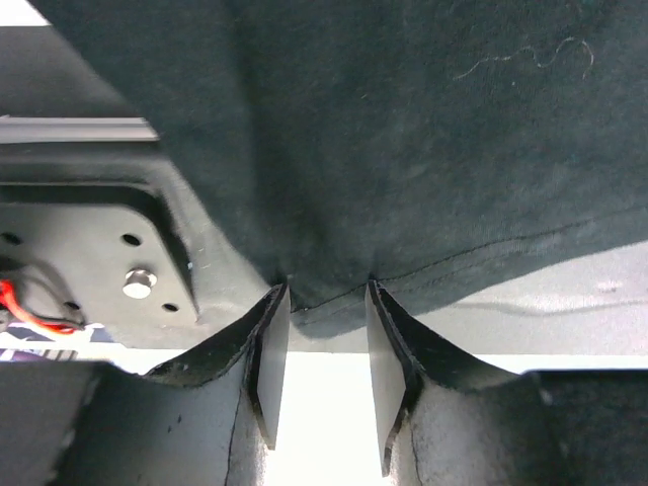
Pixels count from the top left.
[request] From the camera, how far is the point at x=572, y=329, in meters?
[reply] The depth is 0.176 m.
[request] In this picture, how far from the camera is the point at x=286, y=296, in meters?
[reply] Around 0.135 m.
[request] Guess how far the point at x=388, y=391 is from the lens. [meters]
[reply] I'd say 0.090 m.
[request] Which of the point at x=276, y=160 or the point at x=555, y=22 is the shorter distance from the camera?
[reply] The point at x=555, y=22 is the nearer one.
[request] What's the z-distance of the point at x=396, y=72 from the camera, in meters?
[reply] 0.096 m.
